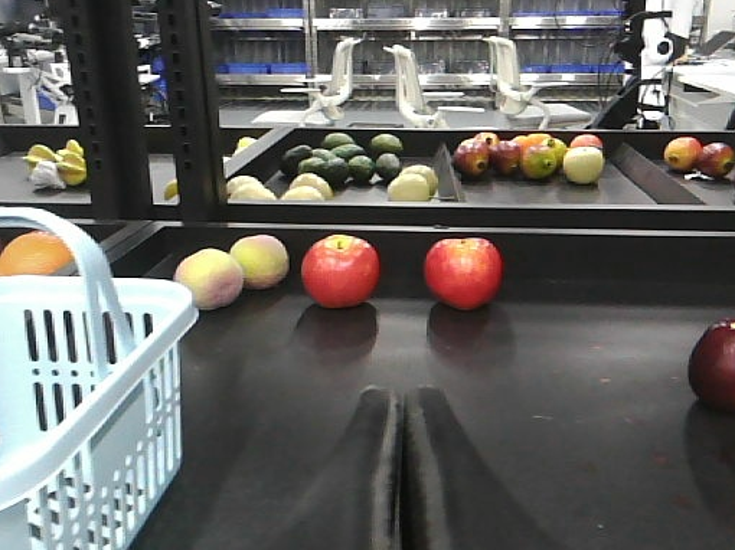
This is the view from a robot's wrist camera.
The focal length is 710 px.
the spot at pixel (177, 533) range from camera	52.6 cm
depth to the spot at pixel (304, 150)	153.2 cm
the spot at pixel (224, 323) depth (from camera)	87.1 cm
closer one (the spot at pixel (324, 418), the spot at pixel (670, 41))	the spot at pixel (324, 418)
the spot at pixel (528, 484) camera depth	56.3 cm
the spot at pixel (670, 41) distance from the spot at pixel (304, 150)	139.7 cm
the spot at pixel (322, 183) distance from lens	126.3 cm
